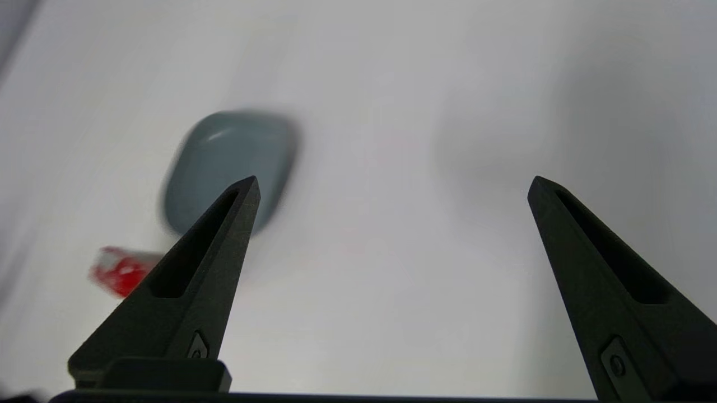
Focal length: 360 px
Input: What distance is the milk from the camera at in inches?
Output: No milk in this image.
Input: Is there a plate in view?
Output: Yes.
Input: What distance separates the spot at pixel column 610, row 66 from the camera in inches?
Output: 11.2
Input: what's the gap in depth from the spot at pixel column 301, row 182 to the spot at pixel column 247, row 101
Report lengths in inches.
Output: 2.6
